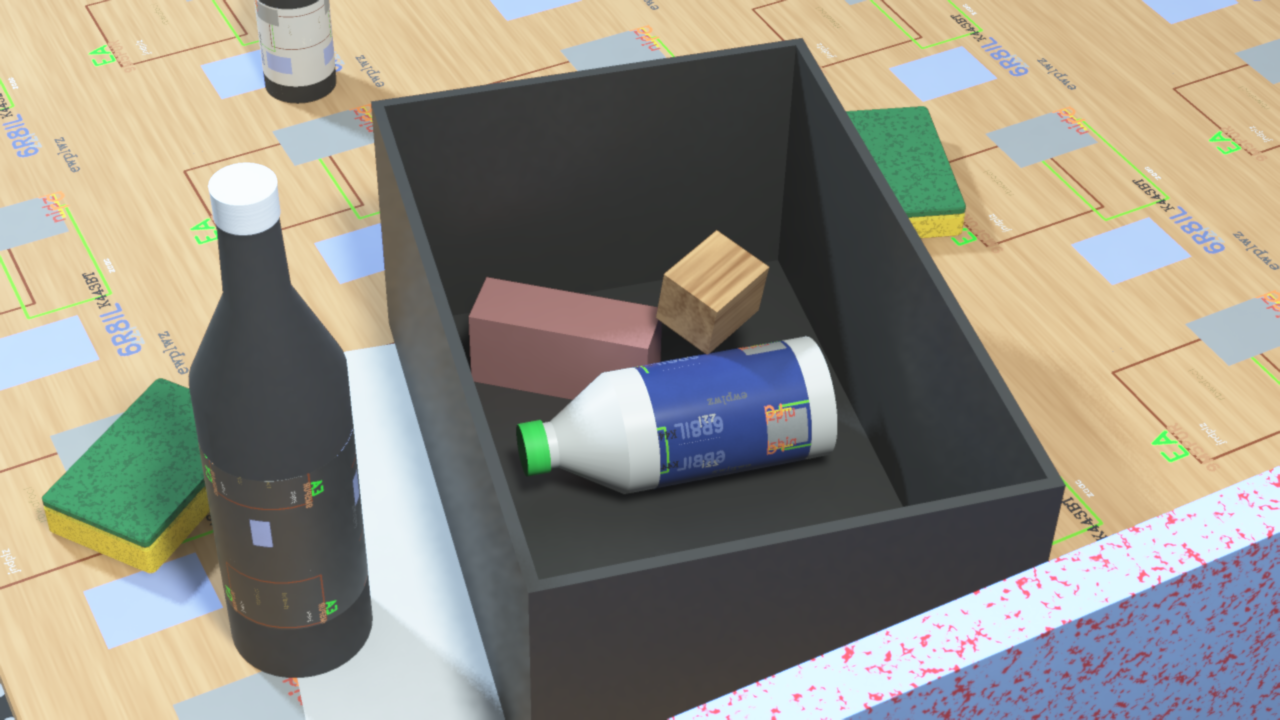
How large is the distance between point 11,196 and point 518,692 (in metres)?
0.585

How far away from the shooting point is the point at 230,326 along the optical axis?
3.228 ft

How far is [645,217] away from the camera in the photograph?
1.322 metres

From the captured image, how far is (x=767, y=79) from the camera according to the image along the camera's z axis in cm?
127.5

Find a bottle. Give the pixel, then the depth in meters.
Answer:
(691, 419), 1.183 meters

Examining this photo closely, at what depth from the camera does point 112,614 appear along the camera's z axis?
3.785 feet

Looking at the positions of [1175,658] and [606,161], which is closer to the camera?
[1175,658]

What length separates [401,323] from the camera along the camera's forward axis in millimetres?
1259

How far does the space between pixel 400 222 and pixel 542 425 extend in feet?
0.451

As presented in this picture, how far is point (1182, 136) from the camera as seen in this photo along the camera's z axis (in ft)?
4.884

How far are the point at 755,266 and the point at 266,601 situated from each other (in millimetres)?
336

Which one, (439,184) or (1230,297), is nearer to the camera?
(439,184)

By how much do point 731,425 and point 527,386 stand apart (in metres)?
0.152

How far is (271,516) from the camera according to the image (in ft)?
3.408

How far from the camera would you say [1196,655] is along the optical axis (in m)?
0.618

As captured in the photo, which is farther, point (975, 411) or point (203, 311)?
point (203, 311)

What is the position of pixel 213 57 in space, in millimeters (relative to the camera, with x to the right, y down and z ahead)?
(-307, -218, 1534)

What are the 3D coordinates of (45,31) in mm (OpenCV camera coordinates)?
(-433, -239, 1554)
